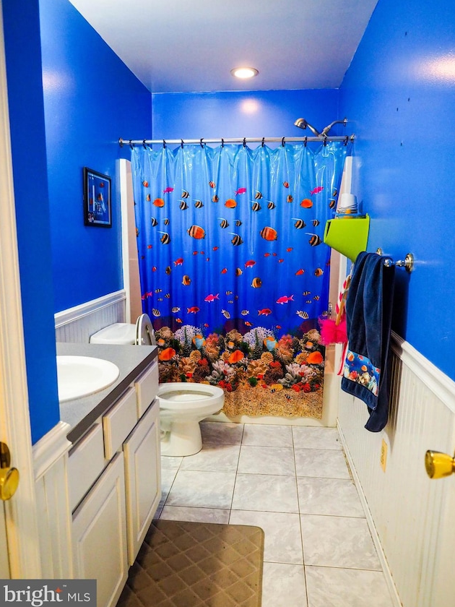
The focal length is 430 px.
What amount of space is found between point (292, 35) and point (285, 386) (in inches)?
82.6

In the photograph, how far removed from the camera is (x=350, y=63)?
259 centimetres

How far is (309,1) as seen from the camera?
1.97m

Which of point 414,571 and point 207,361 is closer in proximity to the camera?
point 414,571

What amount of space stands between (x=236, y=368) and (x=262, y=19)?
2.01 metres

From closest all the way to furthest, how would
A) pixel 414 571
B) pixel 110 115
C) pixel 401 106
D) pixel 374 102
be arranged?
1. pixel 414 571
2. pixel 401 106
3. pixel 374 102
4. pixel 110 115

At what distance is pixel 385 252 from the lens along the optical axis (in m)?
1.76

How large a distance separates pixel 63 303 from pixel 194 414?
0.94 meters

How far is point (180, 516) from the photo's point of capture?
1.99 metres

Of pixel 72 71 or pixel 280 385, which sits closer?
pixel 72 71

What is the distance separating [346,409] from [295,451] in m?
0.41

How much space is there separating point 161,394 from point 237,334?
0.63 m

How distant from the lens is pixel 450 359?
1088mm

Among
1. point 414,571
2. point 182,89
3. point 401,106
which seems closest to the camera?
point 414,571

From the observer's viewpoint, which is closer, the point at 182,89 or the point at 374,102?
the point at 374,102

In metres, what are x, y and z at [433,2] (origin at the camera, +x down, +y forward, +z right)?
(-0.87, 1.23, 0.59)

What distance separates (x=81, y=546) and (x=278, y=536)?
1019mm

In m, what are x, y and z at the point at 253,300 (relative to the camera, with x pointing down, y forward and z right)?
(-0.02, 2.79, 0.17)

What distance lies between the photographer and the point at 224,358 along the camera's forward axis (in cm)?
289

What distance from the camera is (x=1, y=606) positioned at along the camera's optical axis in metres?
0.78

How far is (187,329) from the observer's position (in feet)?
9.43

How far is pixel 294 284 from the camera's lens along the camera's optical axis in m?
2.73

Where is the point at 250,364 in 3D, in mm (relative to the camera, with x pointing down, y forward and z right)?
(413, 2890, 159)
